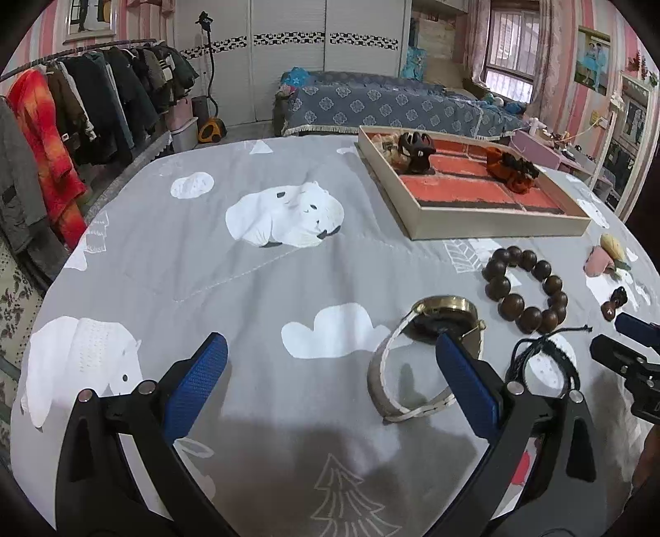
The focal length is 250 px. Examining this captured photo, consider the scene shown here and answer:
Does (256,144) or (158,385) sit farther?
(256,144)

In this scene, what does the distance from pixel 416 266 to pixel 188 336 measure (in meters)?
0.173

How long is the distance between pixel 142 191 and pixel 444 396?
38.4 cm

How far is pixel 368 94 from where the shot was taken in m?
1.211

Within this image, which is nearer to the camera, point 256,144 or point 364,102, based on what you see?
point 256,144

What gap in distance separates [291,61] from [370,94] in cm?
208.1

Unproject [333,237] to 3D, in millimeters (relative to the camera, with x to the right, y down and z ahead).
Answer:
(3, -22, 212)

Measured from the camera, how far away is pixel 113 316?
0.461 ft

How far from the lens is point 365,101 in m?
1.239

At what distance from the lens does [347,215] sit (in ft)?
0.770

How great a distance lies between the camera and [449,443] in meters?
0.102

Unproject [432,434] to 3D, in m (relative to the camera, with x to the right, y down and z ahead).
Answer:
(0.055, 0.092, 0.107)

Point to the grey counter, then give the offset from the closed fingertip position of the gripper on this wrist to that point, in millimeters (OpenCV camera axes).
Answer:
[256, 285], offset (-51, -19, 43)

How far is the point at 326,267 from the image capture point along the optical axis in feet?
0.621

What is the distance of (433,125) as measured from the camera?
4.516ft

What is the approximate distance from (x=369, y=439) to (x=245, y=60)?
3.551 metres

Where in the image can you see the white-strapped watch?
(417, 355)

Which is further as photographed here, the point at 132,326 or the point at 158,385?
the point at 132,326

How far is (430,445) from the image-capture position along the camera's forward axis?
0.335 ft
